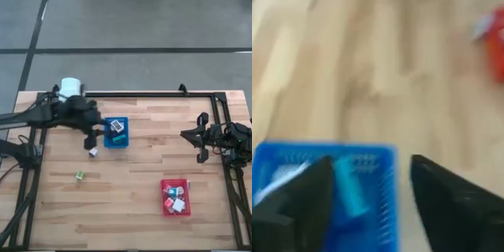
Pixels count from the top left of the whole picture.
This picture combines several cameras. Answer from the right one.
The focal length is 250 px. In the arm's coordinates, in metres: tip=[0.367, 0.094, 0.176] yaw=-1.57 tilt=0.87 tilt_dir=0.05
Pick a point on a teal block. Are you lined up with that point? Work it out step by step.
Teal block: pixel (349, 186)
Going straight down, the gripper lands at: (369, 223)
Offset right in the image ~ -0.020 m
Offset up in the image ~ 0.030 m
Image right, in the arm's axes = (cos(yaw), sin(yaw)) = (cos(-1.57), sin(-1.57)) = (0.001, -1.000)
Image up, in the arm's axes = (-sin(yaw), cos(yaw)) = (1.000, 0.001)
Move = offset right * image right + offset up * image up = -0.020 * (0.001, -1.000) + 0.030 * (1.000, 0.001) = (0.030, 0.020) m
Target = tip + move = (0.367, 0.094) + (0.030, 0.020) = (0.397, 0.114) m
Length of the move = sqrt(0.030**2 + 0.020**2) = 0.036 m
Lined up (within 0.02 m)? 0.036 >= 0.02, so no
